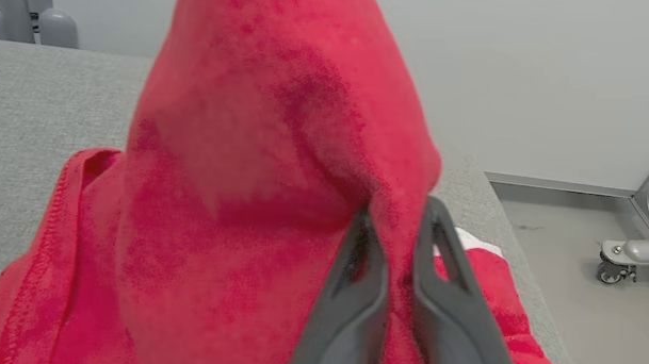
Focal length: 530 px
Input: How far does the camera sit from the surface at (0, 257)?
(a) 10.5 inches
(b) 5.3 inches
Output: a
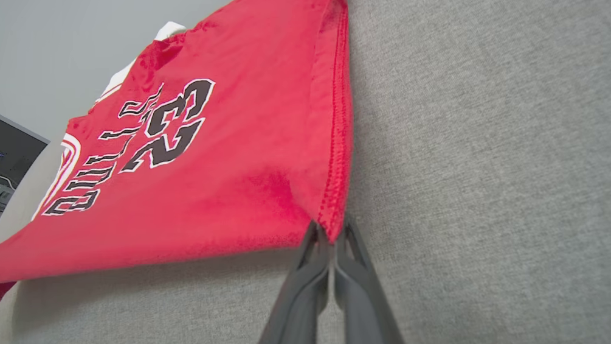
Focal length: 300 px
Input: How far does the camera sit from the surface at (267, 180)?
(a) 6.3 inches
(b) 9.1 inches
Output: a
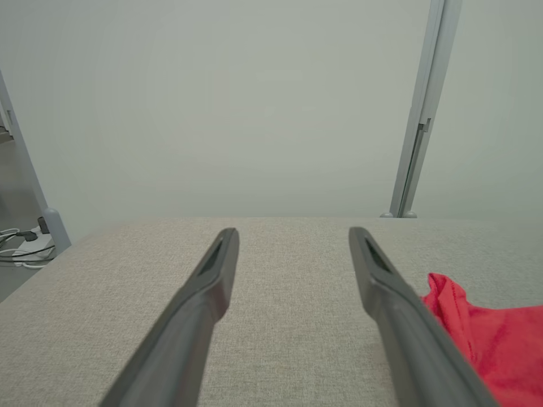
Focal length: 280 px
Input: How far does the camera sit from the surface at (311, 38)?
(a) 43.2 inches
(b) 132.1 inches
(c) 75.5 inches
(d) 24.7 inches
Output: d
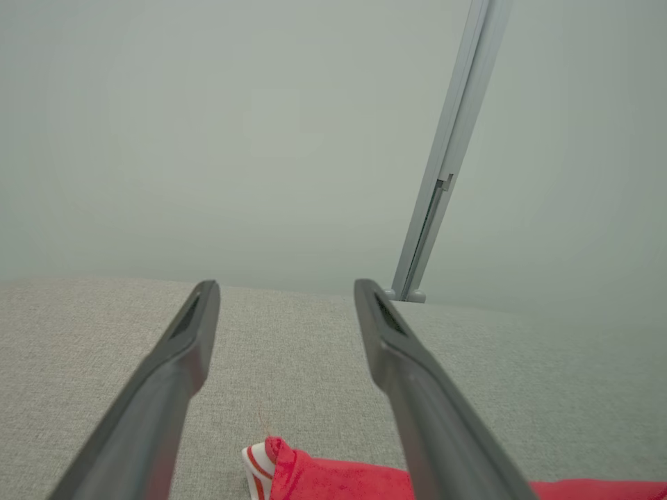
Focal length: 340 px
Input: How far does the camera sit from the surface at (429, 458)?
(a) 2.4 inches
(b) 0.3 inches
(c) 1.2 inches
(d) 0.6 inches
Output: a
